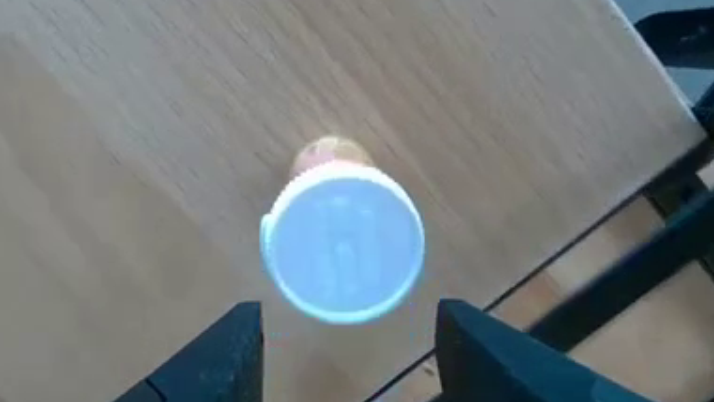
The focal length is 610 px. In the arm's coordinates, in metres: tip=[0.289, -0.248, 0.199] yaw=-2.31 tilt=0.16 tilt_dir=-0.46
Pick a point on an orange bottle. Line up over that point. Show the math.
Orange bottle: pixel (341, 239)
Going straight down, the gripper lands at: (361, 325)
Offset right in the picture ≈ -0.004 m
Offset up in the picture ≈ 0.018 m
Picture right, in the arm's axes = (cos(yaw), sin(yaw)) = (cos(-2.31), sin(-2.31)) = (-0.674, -0.739)
Picture up, in the arm's axes = (-sin(yaw), cos(yaw)) = (0.739, -0.674)
Move = offset right · picture right + offset up · picture up = -0.004 · (-0.674, -0.739) + 0.018 · (0.739, -0.674) = (0.016, -0.009) m
New position = tip + move = (0.289, -0.248) + (0.016, -0.009) = (0.305, -0.257) m
Length of the move = √(0.016² + (-0.009)²) = 0.018 m
Lined up before the move (within 0.02 m)? 0.018 < 0.02, so yes
